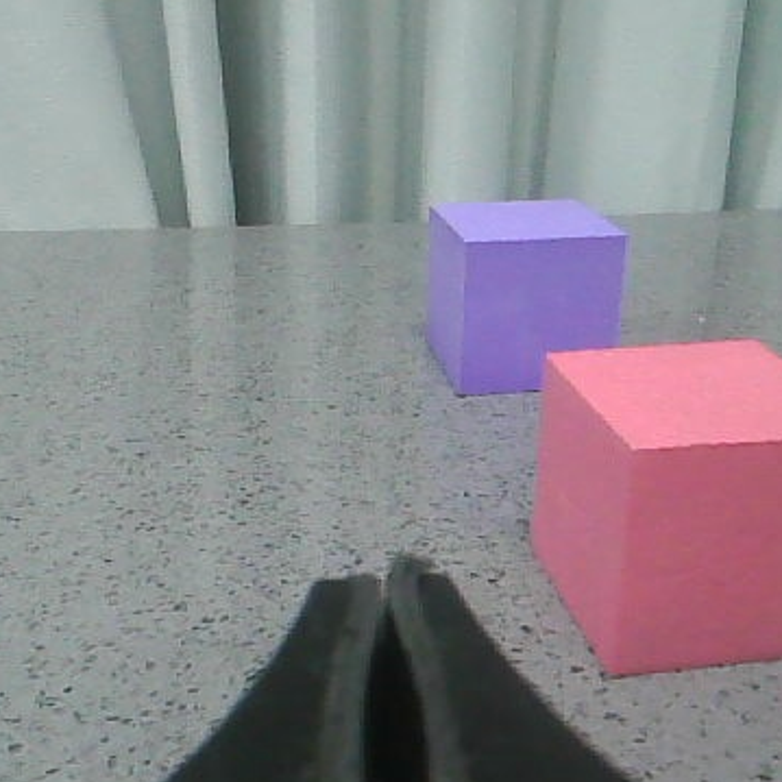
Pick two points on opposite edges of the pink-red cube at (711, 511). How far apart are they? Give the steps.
Real size ≈ 8.0 cm
Edge pixels: (700, 345), (721, 662)
Size in pixels = √((721 - 700)² + (662 - 345)²) = 318 px
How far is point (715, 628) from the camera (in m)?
0.248
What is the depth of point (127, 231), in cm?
62.5
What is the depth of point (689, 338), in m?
0.460
